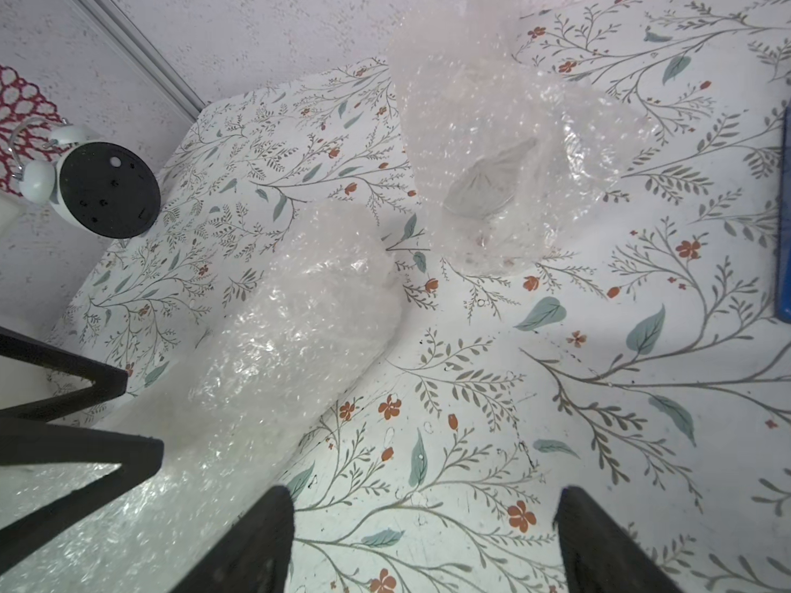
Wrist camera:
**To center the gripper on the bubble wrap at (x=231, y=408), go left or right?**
left

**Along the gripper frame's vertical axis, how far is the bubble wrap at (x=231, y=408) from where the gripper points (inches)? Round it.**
3 inches down

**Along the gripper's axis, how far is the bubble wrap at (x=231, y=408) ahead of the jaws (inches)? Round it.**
approx. 4 inches

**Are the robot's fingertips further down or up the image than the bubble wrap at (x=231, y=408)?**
down

